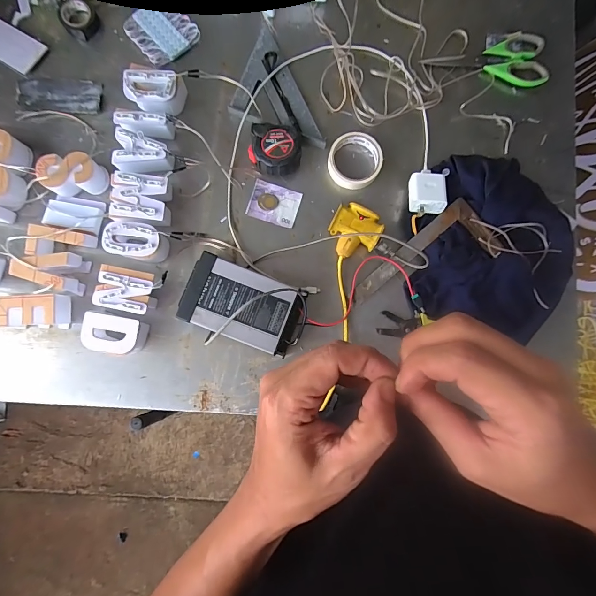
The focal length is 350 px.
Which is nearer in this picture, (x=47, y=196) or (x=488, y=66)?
(x=47, y=196)

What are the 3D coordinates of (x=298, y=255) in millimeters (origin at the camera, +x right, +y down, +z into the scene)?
(1, -71, 588)

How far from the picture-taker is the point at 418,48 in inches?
25.06

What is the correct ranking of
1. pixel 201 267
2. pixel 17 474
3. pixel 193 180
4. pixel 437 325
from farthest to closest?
pixel 17 474
pixel 193 180
pixel 201 267
pixel 437 325

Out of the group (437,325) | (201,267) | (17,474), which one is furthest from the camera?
(17,474)

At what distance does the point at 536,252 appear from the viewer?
1.855 ft

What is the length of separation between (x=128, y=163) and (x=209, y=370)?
35.5 cm

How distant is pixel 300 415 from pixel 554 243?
0.586 m

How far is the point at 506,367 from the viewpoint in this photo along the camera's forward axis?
0.170m

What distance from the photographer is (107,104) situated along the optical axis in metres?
0.606

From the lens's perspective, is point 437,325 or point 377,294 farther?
point 377,294

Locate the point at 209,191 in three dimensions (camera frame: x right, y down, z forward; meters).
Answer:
(-0.153, -0.184, 0.601)

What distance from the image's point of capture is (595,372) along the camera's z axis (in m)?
1.336

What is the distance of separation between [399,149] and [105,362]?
2.043 ft

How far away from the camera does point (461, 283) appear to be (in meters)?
0.559

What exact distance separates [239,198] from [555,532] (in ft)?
1.845

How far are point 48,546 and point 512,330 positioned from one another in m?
1.740

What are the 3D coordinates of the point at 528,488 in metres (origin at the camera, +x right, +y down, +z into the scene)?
(0.117, 0.096, 0.177)

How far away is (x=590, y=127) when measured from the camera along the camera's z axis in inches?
48.79

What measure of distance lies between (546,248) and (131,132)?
69.5 cm

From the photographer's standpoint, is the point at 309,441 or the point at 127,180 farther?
the point at 127,180

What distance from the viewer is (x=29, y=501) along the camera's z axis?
126.1 cm

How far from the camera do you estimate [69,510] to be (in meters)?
1.315
